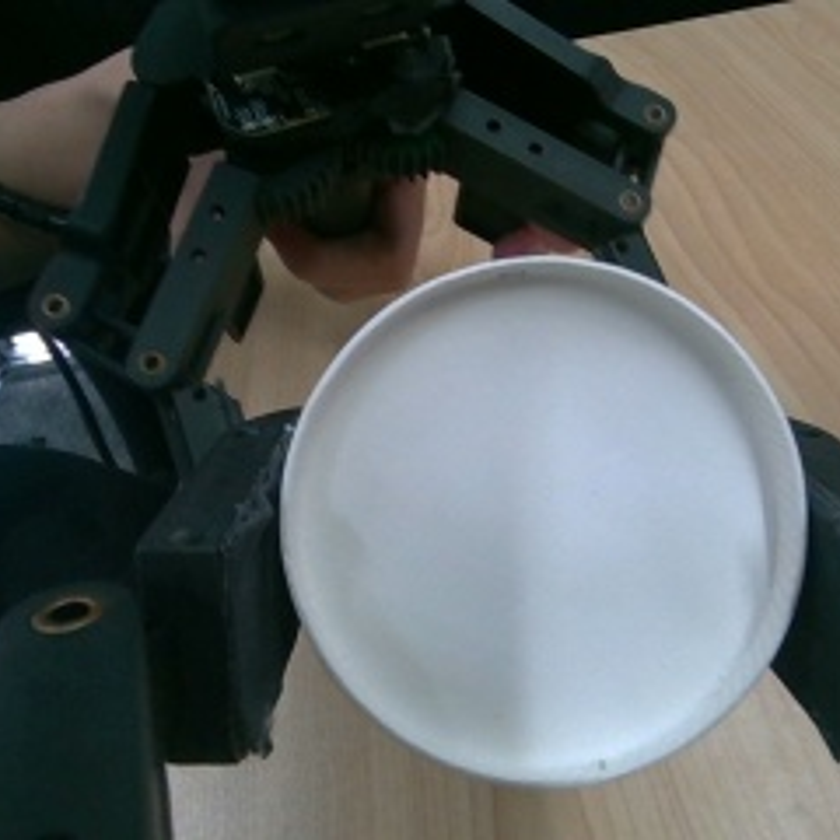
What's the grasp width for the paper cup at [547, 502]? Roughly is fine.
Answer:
5 cm
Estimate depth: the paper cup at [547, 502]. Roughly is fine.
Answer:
8 cm
